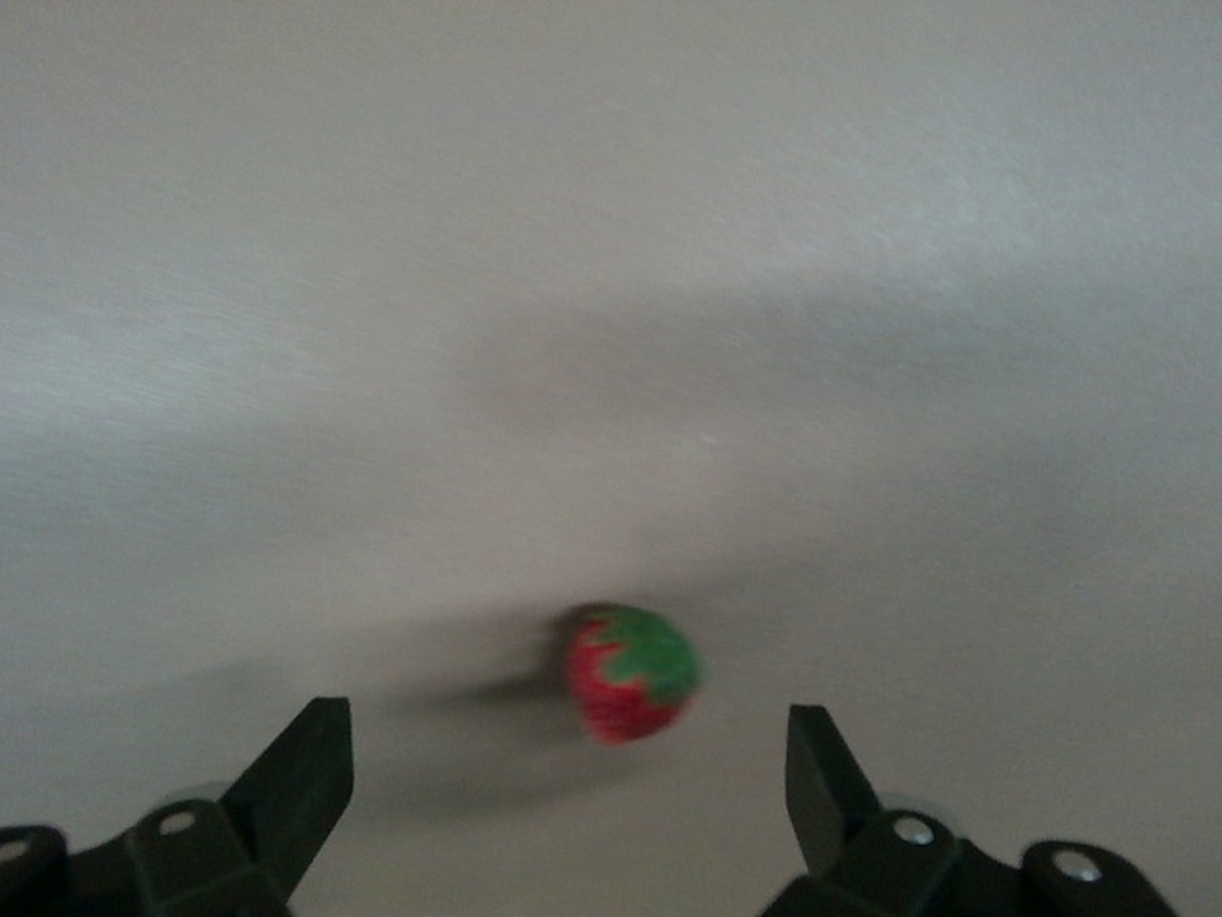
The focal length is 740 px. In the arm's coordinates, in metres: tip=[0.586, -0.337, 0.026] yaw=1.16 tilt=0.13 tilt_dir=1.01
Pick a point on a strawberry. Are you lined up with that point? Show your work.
Strawberry: at (631, 673)
Spot straight below the gripper: (562, 692)
Gap right in the image ≈ 0.015 m
Gap up in the image ≈ 0.013 m
Image right, in the arm's axes = (cos(yaw), sin(yaw)) = (cos(1.16), sin(1.16)) = (0.399, 0.917)
Image up, in the arm's axes = (-sin(yaw), cos(yaw)) = (-0.917, 0.399)
Move = gap right * image right + gap up * image up = 0.015 * (0.399, 0.917) + 0.013 * (-0.917, 0.399) = (-0.006, 0.019) m
Goal = tip + move = (0.586, -0.337) + (-0.006, 0.019) = (0.580, -0.318) m
Length of the move = sqrt((-0.006)^2 + 0.019^2) = 0.01992 m
Lined up (within 0.02 m)? 0.01992 < 0.02, so yes
